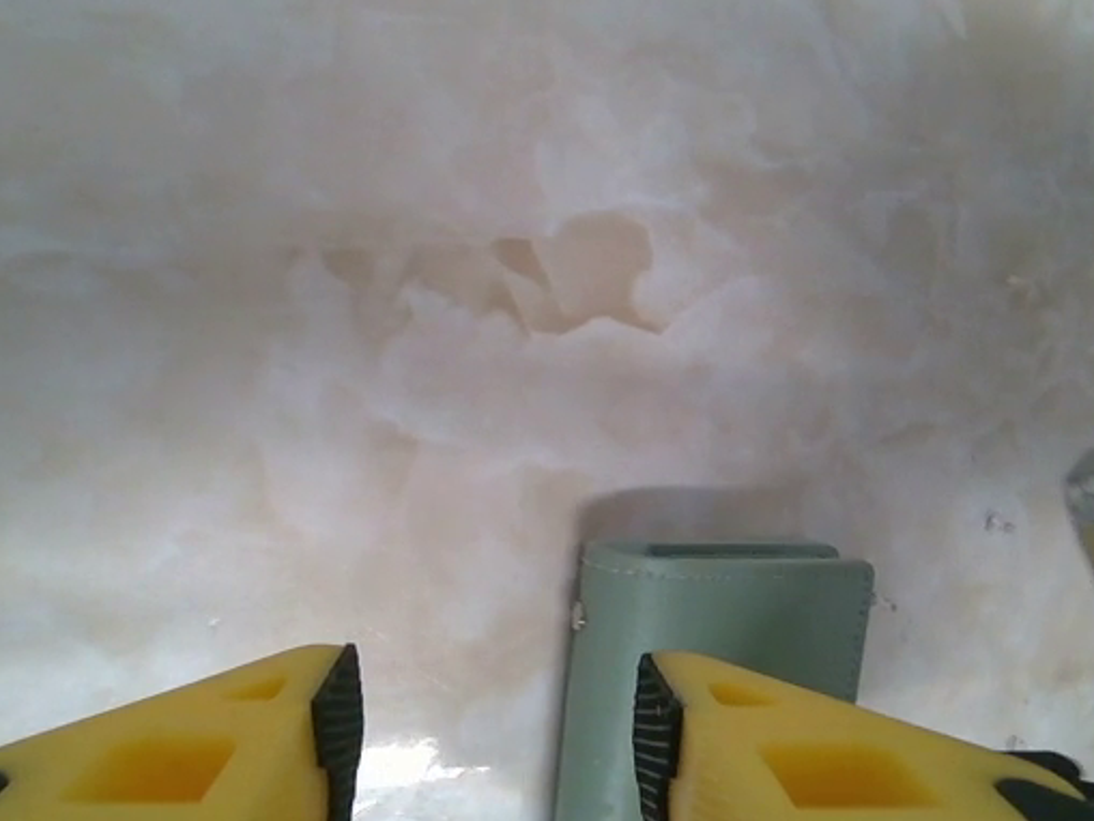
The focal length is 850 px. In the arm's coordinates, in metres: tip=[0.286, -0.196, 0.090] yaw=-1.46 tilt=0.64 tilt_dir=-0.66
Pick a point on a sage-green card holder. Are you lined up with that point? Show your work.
Sage-green card holder: at (772, 609)
Where the gripper would land if lowered straight down: (310, 553)
Error right in the picture ≈ 0.096 m
Error up in the picture ≈ -0.016 m
Picture right, in the arm's axes = (cos(yaw), sin(yaw)) = (cos(-1.46), sin(-1.46)) = (0.111, -0.994)
Picture up, in the arm's axes = (-sin(yaw), cos(yaw)) = (0.994, 0.111)
Move = error right · picture right + error up · picture up = 0.096 · (0.111, -0.994) + (-0.016) · (0.994, 0.111) = (-0.005, -0.097) m
Goal = tip + move = (0.286, -0.196) + (-0.005, -0.097) = (0.281, -0.293) m
Distance to move = √((-0.005)² + (-0.097)²) = 0.097 m
Lined up (within 0.02 m)? 0.097 ≥ 0.02, so no
